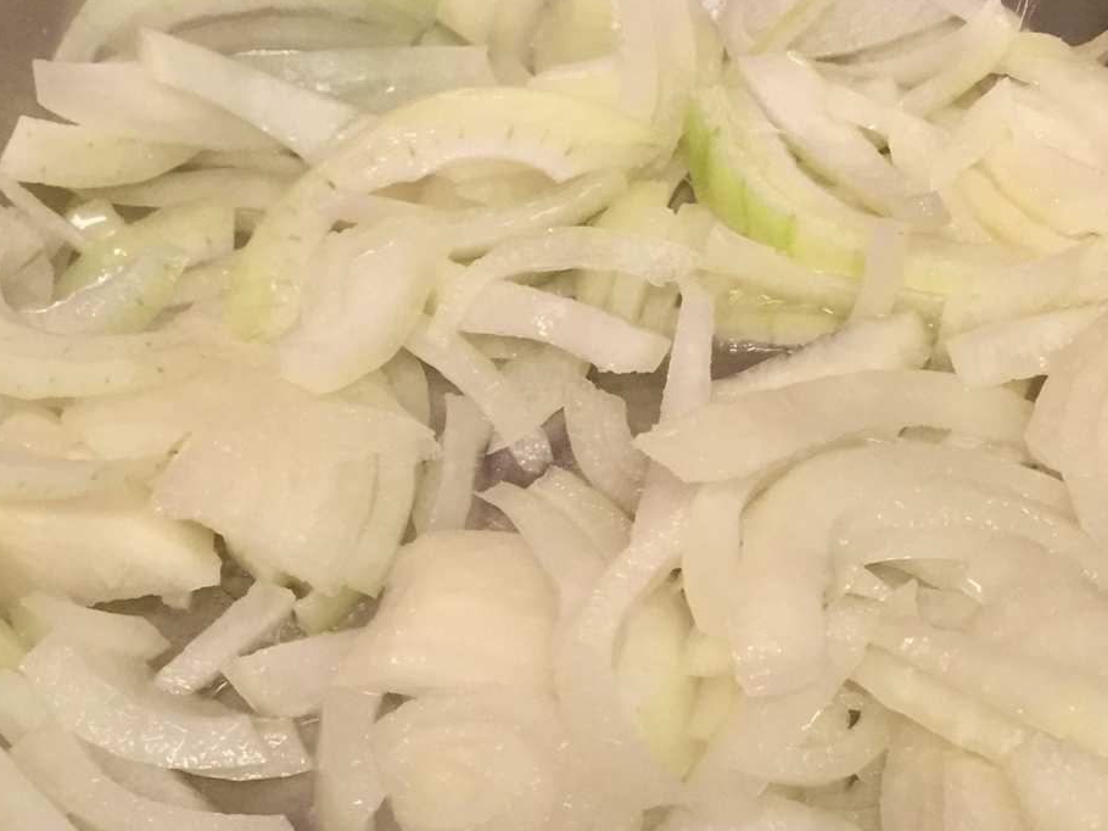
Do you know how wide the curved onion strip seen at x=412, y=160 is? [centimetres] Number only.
1.1
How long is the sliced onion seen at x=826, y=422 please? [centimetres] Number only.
5.2
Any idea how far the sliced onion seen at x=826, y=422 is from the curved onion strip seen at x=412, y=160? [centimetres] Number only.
7.3
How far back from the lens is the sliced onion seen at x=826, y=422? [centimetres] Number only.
26.4
